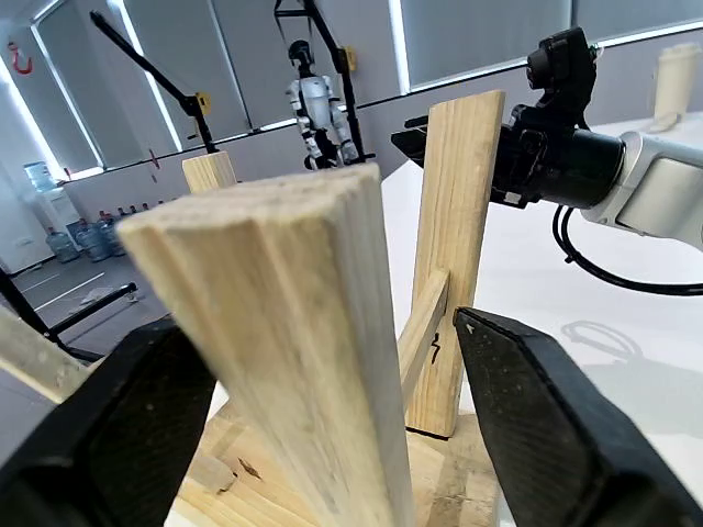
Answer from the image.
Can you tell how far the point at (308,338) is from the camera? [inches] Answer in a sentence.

From the viewpoint of this photo, the point at (308,338) is 2.5 inches away.

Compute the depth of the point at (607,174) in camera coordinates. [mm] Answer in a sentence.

In camera coordinates, the point at (607,174) has a depth of 222 millimetres.

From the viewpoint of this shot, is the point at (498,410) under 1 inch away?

Nope.

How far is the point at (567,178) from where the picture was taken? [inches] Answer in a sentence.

The point at (567,178) has a depth from the camera of 9.0 inches.

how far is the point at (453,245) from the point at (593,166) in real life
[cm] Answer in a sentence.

The vector from the point at (593,166) to the point at (453,245) has a length of 12.0 centimetres.

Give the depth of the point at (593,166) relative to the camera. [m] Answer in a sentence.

The point at (593,166) is at a depth of 0.222 metres.

